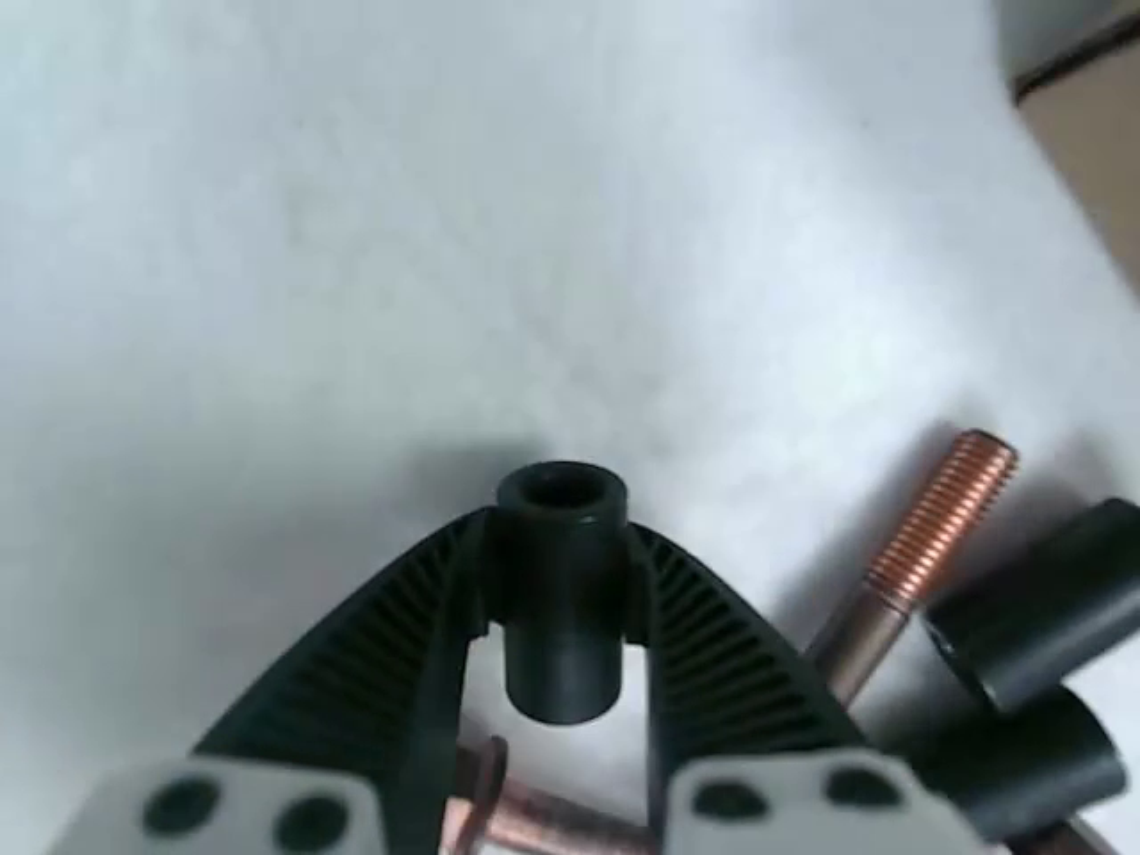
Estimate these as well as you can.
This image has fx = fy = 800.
**Question:** How far do you reckon the copper bolt at (911, 554) is from the black sleeve at (561, 624), in inches? Reply in plain English.
**Answer:** approx 2.1 in

**Question:** Let's figure out how wide the black sleeve is. (Unit: inches) Reply in plain English.
**Answer:** My estimate is 0.7 in.

**Question:** How far off is the black sleeve from whoever took this picture, in inches? Reply in plain English.
**Answer:** About 4.6 in from the camera.

**Question:** So how long's the black sleeve, in inches? Reply in plain English.
**Answer:** Roughly 1.6 in at its longest.

**Question:** I want to know how far the copper bolt is from the camera. (Unit: inches) Reply in plain English.
**Answer:** I'd say 4.8 in.

